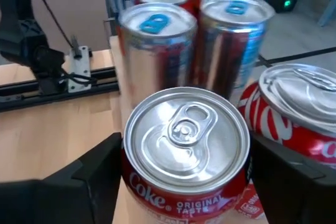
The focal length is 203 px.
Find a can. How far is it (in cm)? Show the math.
Pixel: (183, 155)
Opposite edges: (122, 155), (250, 155)
Size in the image = 250 - 122 = 128 px
Actual size: about 5.4 cm
Depth = focal length * actual size / size in the image = 203 * 5.4 / 128 = 8.6 cm
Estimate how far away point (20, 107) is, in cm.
45.7
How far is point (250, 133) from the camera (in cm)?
10.2
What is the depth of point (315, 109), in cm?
10.1
